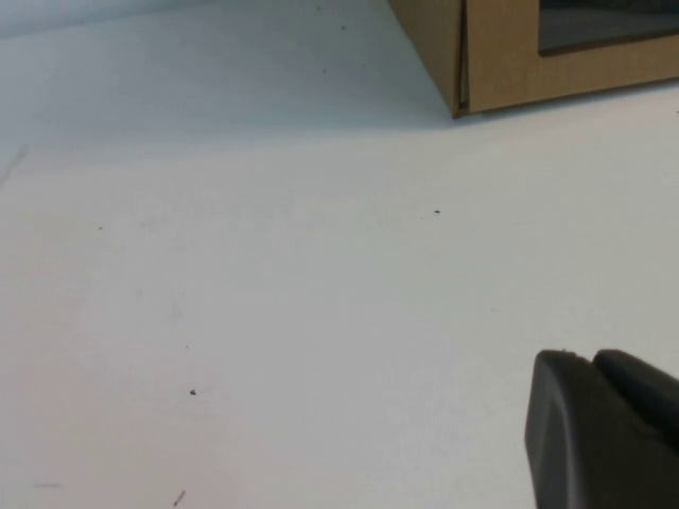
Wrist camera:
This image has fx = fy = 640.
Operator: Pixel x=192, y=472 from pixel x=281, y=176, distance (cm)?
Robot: 21.2
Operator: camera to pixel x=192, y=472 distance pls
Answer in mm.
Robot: 258
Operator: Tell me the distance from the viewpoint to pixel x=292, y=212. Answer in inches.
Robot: 15.1
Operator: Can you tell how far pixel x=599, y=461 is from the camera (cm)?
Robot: 8.0
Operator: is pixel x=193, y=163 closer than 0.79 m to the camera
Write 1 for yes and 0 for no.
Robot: 1
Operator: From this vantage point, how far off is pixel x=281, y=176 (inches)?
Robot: 16.3
